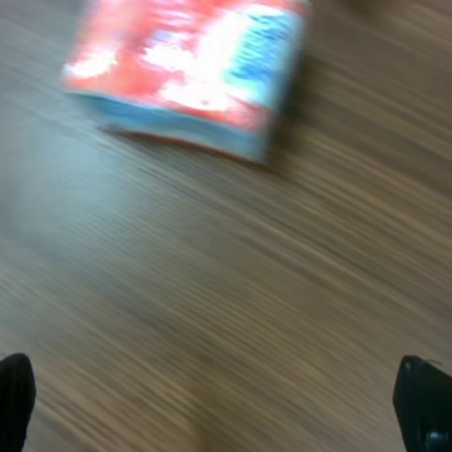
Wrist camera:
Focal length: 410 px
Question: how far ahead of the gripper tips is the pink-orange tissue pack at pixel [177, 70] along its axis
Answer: About 8cm, forward only.

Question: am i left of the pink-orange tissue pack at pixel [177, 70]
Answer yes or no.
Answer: no

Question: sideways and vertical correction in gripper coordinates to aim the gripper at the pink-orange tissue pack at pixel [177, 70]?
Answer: It's 1cm to the left and 6cm up.

